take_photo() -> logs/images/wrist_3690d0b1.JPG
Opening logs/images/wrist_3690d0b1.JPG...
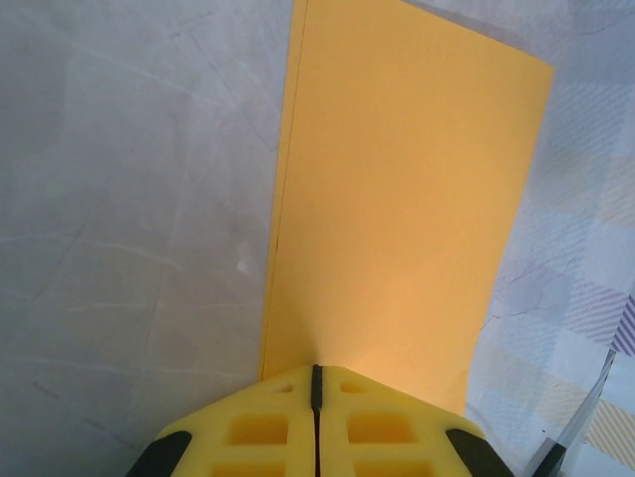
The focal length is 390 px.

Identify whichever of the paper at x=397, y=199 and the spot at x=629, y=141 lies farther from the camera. The spot at x=629, y=141.
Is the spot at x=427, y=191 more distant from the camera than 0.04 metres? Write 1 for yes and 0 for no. 1
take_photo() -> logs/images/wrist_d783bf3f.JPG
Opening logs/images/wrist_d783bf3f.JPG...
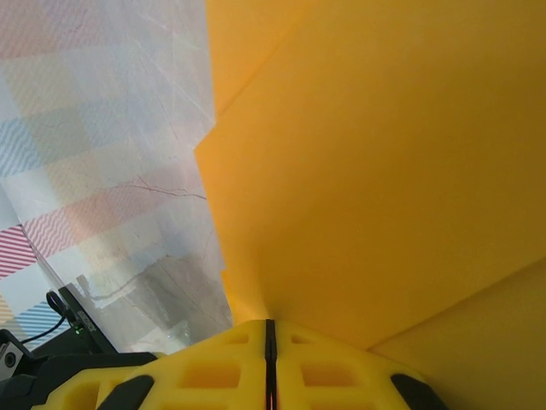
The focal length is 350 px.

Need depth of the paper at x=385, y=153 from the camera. 0.050 metres.
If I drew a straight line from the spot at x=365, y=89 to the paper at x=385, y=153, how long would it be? 0.009 metres.
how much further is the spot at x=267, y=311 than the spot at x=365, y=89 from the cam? 0.044 metres.
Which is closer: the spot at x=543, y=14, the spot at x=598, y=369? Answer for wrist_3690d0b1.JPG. The spot at x=543, y=14.
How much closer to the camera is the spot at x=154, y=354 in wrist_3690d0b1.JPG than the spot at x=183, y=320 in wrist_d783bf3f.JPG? 0.089 metres.
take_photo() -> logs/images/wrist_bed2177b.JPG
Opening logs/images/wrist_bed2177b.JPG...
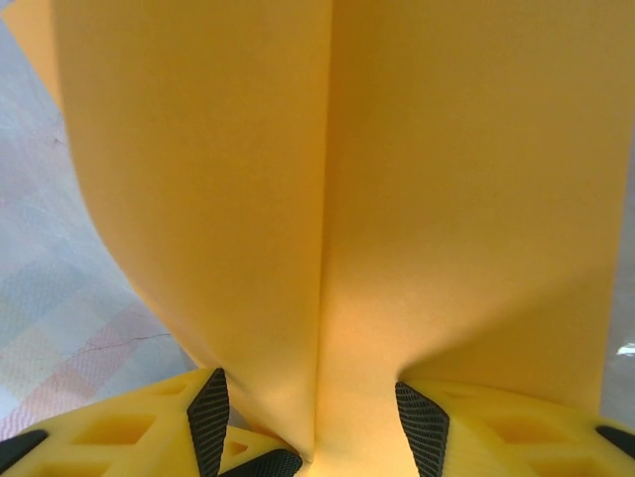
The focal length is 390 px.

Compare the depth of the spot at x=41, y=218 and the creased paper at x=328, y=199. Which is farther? The spot at x=41, y=218.
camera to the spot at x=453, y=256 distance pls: 0.064 metres.
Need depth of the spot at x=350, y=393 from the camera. 0.097 metres.
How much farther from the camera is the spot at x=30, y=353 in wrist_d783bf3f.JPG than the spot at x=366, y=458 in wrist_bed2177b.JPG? 0.040 metres.
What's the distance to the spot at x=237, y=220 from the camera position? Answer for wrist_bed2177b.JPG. 0.078 metres.
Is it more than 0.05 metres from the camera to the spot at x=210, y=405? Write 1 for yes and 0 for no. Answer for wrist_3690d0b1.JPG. 1
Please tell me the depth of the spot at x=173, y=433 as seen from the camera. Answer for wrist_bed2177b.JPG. 0.062 metres.
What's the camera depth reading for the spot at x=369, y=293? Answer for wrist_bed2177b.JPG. 0.076 metres.
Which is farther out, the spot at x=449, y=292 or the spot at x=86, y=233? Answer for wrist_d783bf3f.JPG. The spot at x=86, y=233.
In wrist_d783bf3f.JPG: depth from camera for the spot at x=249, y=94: 0.065 metres.
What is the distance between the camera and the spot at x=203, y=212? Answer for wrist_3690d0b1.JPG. 0.062 metres.
